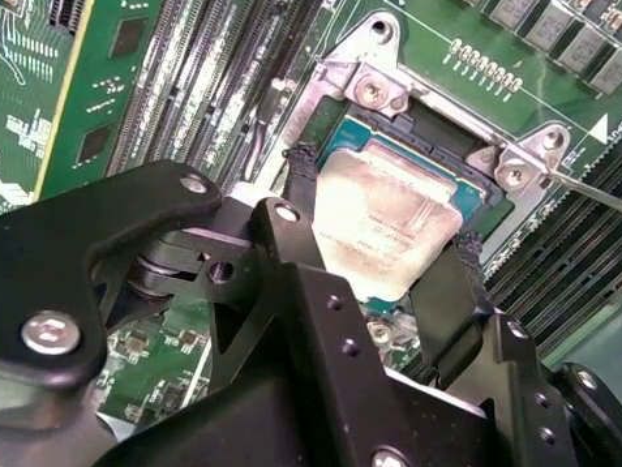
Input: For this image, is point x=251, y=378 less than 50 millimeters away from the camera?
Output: No
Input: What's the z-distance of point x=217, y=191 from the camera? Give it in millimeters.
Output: 108
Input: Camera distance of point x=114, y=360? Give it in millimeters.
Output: 203
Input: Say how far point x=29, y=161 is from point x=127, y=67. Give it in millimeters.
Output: 53
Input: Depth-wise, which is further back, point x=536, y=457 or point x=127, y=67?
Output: point x=127, y=67
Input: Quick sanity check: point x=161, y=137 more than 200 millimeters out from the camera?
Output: No
